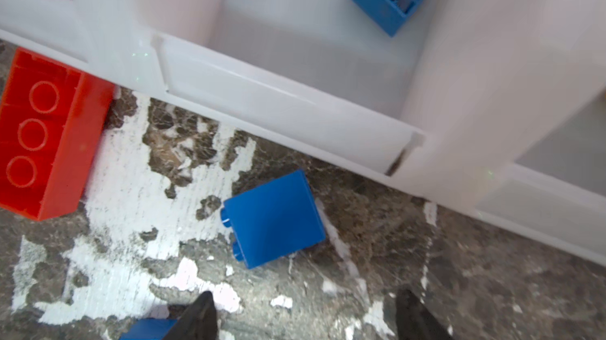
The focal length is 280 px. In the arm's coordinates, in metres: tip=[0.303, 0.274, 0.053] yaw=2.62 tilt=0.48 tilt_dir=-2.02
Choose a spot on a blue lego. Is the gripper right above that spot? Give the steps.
Blue lego: at (274, 218)
Spot straight below the gripper: (304, 257)
Offset right in the image ≈ -0.012 m
Offset up in the image ≈ 0.022 m
Image right, in the arm's axes = (cos(yaw), sin(yaw)) = (cos(2.62), sin(2.62)) = (-0.867, 0.498)
Image up, in the arm's axes = (-sin(yaw), cos(yaw)) = (-0.498, -0.867)
Move = offset right × image right + offset up × image up = -0.012 × (-0.867, 0.498) + 0.022 × (-0.498, -0.867) = (-0.001, -0.025) m
New position = tip + move = (0.303, 0.274) + (-0.001, -0.025) = (0.302, 0.249) m
Distance to move = √((-0.001)² + (-0.025)²) = 0.025 m
Lined up (within 0.02 m)? 0.025 ≥ 0.02, so no
